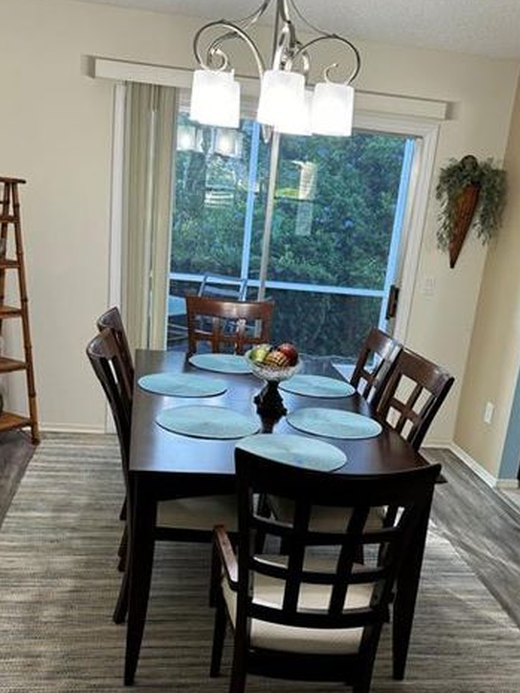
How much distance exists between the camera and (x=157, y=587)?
2.69 m

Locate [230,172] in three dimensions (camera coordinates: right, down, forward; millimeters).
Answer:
(-184, -1087, 4476)

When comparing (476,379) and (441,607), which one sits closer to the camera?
(441,607)

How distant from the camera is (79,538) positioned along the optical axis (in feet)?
9.87

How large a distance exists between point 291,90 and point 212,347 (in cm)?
168

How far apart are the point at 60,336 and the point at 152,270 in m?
0.71

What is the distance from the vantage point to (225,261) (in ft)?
15.0

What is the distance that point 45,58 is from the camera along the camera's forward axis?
4.06 m

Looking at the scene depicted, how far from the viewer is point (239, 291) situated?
463 cm

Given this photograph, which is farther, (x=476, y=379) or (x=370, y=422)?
(x=476, y=379)

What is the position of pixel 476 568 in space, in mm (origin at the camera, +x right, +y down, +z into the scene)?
(1005, 1030, 3060)

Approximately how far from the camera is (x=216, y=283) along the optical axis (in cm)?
461

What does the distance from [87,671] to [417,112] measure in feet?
11.9

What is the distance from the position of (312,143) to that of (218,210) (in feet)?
2.39

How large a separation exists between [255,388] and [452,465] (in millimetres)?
2075

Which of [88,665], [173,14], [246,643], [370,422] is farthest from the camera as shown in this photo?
[173,14]

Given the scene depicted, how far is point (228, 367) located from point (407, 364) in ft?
2.74

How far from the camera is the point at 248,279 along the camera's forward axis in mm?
4612

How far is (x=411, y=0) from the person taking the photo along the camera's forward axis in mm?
3638

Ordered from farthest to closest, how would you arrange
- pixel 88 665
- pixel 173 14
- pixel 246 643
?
pixel 173 14, pixel 88 665, pixel 246 643

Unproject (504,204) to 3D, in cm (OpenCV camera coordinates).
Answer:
(154, -88, 438)

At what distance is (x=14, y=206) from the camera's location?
3.89 meters
